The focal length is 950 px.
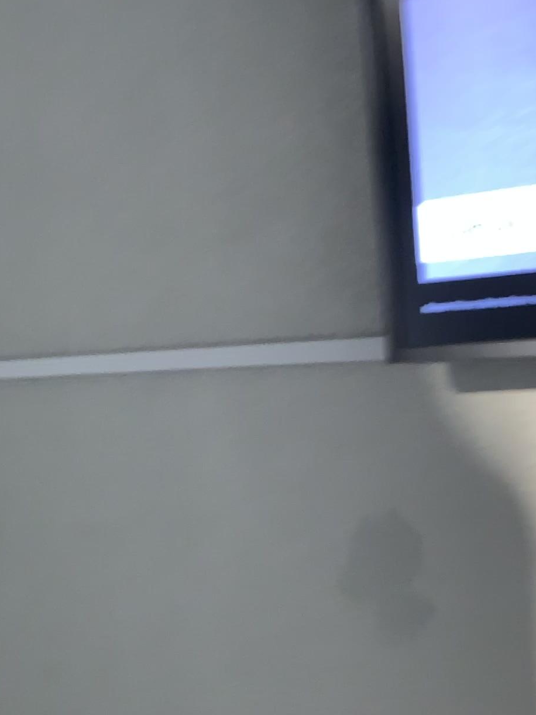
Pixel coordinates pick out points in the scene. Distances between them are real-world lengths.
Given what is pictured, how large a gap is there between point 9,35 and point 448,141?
2.75ft

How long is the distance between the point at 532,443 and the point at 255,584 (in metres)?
0.52

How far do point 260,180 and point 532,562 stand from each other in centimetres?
67

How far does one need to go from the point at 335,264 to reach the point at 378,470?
1.00ft

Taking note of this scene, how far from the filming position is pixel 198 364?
1.51 m

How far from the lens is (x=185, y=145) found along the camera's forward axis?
1476mm

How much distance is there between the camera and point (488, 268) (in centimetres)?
117

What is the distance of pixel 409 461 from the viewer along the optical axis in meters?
1.35

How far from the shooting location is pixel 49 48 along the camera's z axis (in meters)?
1.59

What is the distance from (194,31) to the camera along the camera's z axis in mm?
1441

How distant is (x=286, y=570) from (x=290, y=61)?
76cm

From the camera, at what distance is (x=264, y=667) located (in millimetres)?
1524

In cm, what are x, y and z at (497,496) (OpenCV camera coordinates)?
(31, 19, 128)

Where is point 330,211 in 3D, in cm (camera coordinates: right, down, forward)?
(9, -21, 136)

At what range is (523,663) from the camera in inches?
50.8

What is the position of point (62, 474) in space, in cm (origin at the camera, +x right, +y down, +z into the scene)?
(-37, 21, 171)

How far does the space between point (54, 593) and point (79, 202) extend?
2.37 ft

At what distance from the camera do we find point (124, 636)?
1.68m
